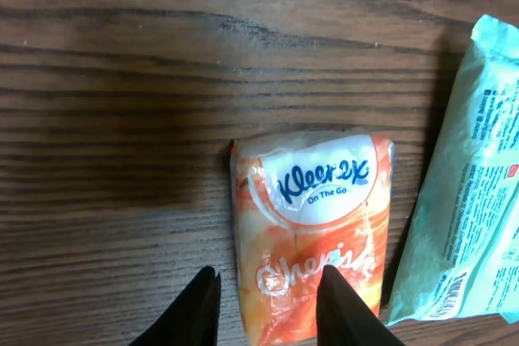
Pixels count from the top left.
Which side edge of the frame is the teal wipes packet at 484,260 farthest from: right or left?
Left.
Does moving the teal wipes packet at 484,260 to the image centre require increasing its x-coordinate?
No.
